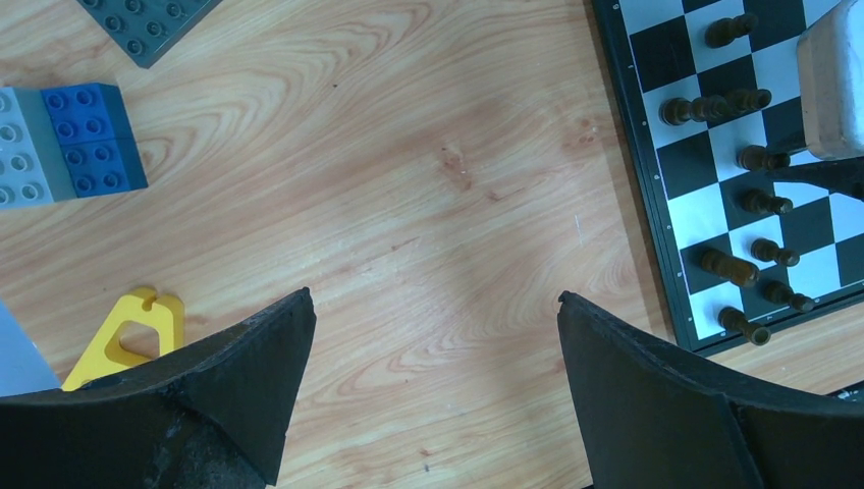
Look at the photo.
### Lateral shift needed to align the end effector with the blue brick located at (85, 106)? Reply in plain English.
I need to move sideways to line up with the blue brick located at (85, 106), and the move is 20.6 centimetres left.

### Horizontal alignment with the board located at (664, 65) requires moving which way, left or right? Reply in plain English.
With the gripper as reference, the board located at (664, 65) sits to the right.

### left/right distance from the fingertips to the dark brown pawn located at (733, 269)
Reply in plain English.
Relative to the jaws, the side-to-side position of the dark brown pawn located at (733, 269) is 18.5 centimetres right.

### The blue brick located at (85, 106): still ahead of the fingertips after they advance 10 centimetres in the direction they face?
Yes.

### Give the along-axis distance from the fingertip plane to the board located at (664, 65). Reply in plain English.
The approach-axis offset between the TCP and the board located at (664, 65) is 17.6 centimetres.

